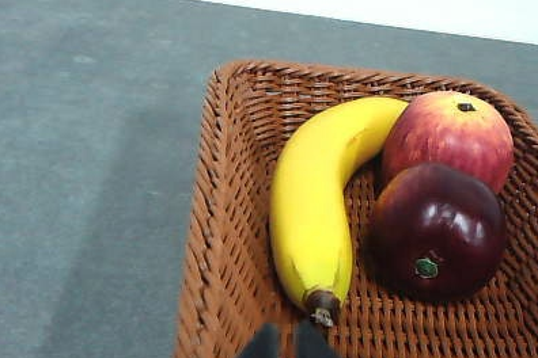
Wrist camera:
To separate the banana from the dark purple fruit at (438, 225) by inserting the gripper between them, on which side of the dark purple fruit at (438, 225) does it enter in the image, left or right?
left
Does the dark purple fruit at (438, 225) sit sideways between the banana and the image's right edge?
yes
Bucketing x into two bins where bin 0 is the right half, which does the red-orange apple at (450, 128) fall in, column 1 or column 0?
column 0
